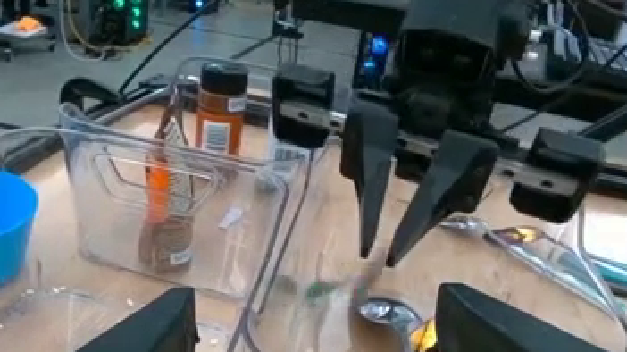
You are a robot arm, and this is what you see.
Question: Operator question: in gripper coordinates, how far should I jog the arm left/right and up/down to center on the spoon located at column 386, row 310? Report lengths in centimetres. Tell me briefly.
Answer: You'd move 7.7 centimetres to the right and 14.9 centimetres down.

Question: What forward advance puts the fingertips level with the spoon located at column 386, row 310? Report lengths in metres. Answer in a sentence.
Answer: The approach depth from the fingertips to the spoon located at column 386, row 310 is about 0.251 metres.

